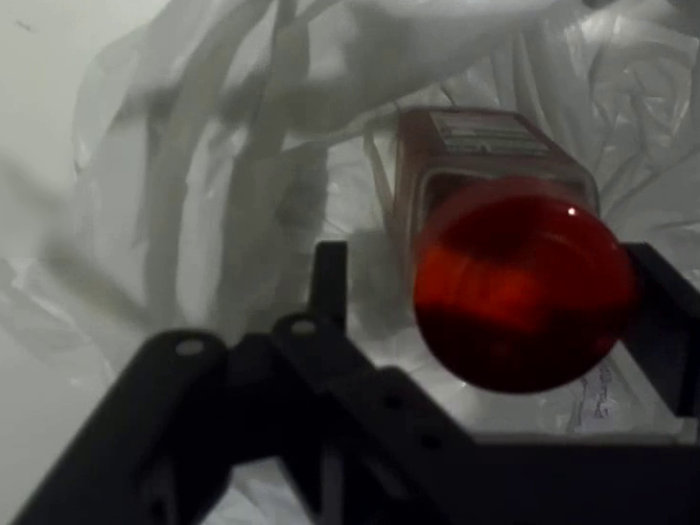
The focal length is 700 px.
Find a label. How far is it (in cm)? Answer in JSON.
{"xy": [478, 134], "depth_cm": 19.2}
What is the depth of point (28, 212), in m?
0.25
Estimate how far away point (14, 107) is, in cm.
24.0
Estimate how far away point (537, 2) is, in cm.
17.9
